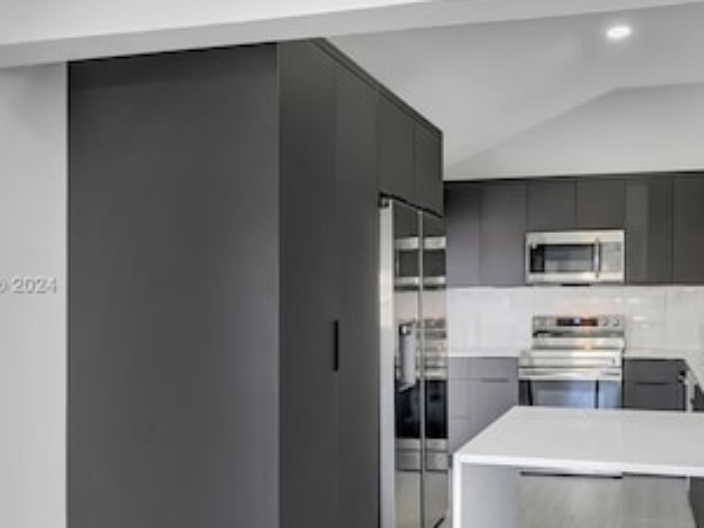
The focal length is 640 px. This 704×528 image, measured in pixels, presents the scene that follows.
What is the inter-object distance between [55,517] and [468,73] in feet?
8.23

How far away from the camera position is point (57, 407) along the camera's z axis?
8.21 feet

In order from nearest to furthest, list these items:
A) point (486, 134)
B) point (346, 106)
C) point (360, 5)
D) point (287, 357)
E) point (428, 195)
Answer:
point (360, 5)
point (287, 357)
point (346, 106)
point (428, 195)
point (486, 134)

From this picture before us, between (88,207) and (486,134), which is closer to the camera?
(88,207)

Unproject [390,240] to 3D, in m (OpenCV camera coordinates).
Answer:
(0.20, -0.11, 2.97)

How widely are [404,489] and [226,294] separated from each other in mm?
1383

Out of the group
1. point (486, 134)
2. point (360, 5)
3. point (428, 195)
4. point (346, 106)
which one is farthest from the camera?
point (486, 134)

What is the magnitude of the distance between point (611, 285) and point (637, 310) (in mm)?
300

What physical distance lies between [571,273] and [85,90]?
11.3 ft

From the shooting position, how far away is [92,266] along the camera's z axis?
2.50 metres

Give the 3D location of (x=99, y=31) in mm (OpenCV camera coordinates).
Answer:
(-652, -634, 2013)

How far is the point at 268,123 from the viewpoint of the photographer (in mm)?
2253

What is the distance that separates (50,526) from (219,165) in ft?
4.43

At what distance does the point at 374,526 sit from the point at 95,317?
55.9 inches

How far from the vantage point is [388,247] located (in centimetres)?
297

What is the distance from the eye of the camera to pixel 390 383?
294 cm

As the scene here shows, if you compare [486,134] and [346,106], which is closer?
[346,106]

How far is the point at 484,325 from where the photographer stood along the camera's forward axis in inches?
206

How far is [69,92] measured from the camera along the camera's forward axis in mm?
2558

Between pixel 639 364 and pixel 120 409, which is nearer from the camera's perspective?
pixel 120 409

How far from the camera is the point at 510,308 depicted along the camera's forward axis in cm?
514

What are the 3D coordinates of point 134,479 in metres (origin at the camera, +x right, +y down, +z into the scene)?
(-0.69, 0.74, 2.40)

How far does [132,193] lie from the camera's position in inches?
96.1
